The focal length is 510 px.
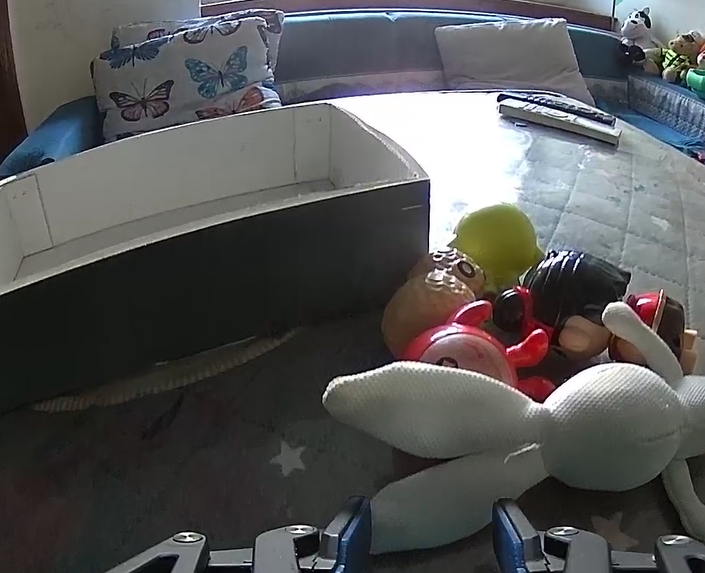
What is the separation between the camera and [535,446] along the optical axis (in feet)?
0.531

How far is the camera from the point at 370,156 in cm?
32.3

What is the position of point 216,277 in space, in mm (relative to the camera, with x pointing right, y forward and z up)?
(-63, 232, 6)

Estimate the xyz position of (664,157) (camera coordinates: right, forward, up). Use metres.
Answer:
(0.367, 0.529, 0.176)

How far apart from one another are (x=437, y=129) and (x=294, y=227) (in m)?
0.377

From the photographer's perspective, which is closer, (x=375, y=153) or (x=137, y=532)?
(x=137, y=532)

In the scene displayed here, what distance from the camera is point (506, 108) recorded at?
61.5 centimetres

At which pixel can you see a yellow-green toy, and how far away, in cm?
[498, 240], 27.0 cm

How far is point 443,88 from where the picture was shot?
1968mm

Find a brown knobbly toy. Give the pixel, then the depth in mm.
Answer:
[430, 301], 215 mm

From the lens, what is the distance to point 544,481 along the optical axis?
182mm

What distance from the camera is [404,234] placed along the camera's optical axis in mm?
257

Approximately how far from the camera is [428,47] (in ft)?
6.290

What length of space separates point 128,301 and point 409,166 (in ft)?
0.498

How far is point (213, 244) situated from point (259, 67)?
157.2 cm

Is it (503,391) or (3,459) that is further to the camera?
(3,459)

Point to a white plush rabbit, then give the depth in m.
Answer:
[615, 431], 0.153 m

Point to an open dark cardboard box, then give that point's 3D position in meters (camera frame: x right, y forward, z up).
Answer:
(169, 286), at (-0.084, 0.225, 0.003)

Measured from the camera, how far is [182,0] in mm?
1696

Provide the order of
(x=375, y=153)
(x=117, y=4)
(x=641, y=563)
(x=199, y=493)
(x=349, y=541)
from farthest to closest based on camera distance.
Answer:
(x=117, y=4)
(x=375, y=153)
(x=199, y=493)
(x=349, y=541)
(x=641, y=563)

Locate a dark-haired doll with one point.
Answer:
(574, 286)

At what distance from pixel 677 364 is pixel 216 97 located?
1.630 meters
